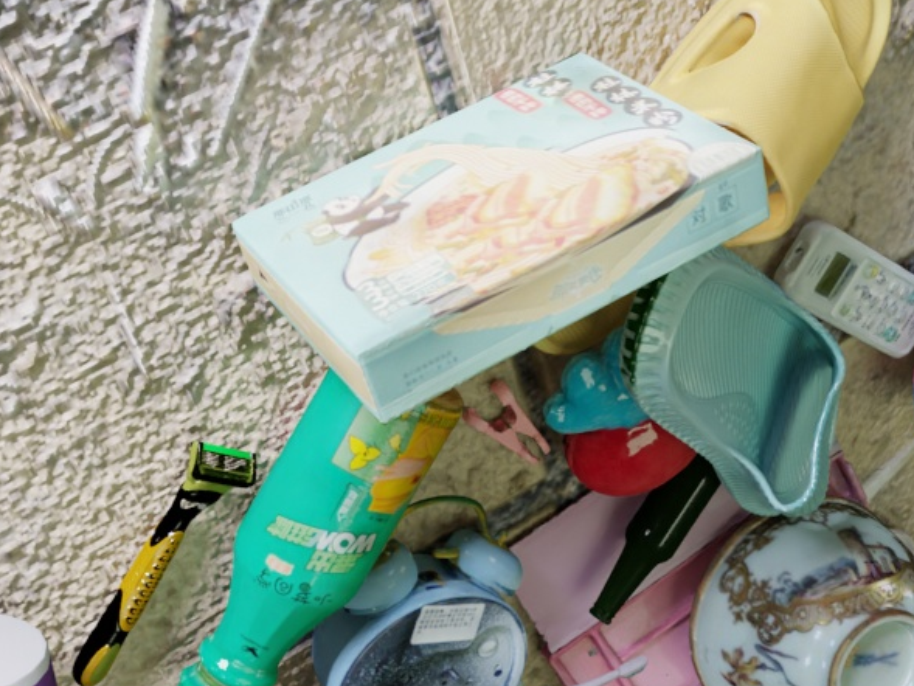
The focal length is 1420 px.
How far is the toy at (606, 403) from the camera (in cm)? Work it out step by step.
Edges: (574, 356), (650, 491)
Physical span ≈ 8.4 cm
Span in the image = √((650 - 574)² + (491 - 356)²) = 155 px
Depth = focal length · physical span / span in the image = 1420 · 8.4 / 155 = 77.0 cm
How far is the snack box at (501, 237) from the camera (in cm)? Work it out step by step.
Edges: (304, 339), (728, 128)
Physical span ≈ 20.7 cm
Span in the image = √((728 - 304)² + (339 - 128)²) = 474 px
Depth = focal length · physical span / span in the image = 1420 · 20.7 / 474 = 62.0 cm
